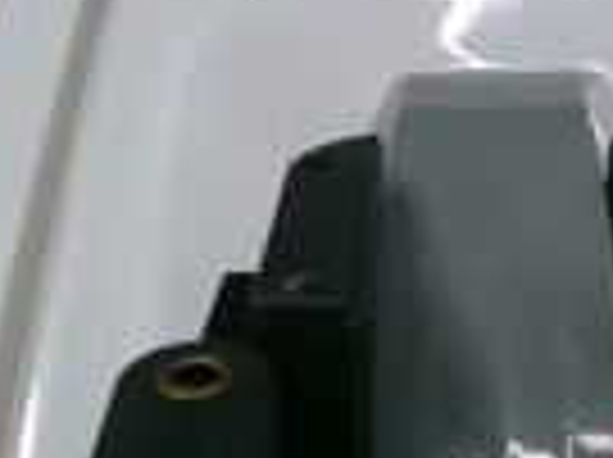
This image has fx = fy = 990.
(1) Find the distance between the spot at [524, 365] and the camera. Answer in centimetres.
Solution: 8.5cm
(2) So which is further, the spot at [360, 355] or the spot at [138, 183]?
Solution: The spot at [138, 183]
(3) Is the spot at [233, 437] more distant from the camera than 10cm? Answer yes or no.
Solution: No
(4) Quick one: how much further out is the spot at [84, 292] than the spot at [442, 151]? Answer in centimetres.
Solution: 4.4cm
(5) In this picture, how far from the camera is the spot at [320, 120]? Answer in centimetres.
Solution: 16.7cm
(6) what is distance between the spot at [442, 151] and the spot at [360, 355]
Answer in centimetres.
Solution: 3.3cm
